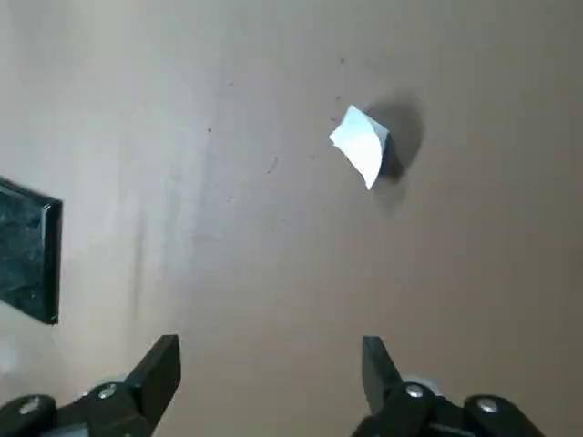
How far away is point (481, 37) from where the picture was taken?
296 millimetres

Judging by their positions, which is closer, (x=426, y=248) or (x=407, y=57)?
(x=407, y=57)

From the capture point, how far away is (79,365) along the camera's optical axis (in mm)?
563

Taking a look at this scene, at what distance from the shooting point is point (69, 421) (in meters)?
0.094

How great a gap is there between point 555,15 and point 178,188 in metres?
0.399

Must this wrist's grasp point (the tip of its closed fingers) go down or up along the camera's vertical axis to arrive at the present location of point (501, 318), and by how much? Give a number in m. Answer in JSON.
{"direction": "down", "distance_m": 0.040}

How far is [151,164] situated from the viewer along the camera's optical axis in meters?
0.436

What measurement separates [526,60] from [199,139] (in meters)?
0.327

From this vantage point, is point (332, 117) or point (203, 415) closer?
point (332, 117)

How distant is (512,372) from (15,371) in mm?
773

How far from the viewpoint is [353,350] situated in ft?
1.293

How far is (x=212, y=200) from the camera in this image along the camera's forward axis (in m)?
0.417

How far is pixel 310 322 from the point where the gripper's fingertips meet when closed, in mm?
259

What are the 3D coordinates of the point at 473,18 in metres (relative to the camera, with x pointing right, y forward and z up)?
(0.153, 0.295, 0.170)

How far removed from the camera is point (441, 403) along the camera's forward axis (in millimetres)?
99

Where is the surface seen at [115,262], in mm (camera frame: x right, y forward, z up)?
(-248, 491, -60)

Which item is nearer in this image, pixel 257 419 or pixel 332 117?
pixel 332 117

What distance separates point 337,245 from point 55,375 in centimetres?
55.0

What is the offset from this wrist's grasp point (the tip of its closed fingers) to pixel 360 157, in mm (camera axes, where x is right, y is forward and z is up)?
(73, 179, 115)

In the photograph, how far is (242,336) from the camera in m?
0.441

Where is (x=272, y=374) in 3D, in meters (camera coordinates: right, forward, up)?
(-0.025, 0.437, -0.193)

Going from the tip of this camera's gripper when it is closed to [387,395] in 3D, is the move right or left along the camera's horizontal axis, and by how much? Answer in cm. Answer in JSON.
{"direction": "right", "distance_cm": 3.7}

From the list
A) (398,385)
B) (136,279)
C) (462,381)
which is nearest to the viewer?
(398,385)

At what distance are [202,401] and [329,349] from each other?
21.5cm

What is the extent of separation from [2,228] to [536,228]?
0.695 m

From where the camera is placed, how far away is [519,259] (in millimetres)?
320

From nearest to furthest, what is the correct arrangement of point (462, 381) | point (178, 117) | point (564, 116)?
point (564, 116)
point (462, 381)
point (178, 117)
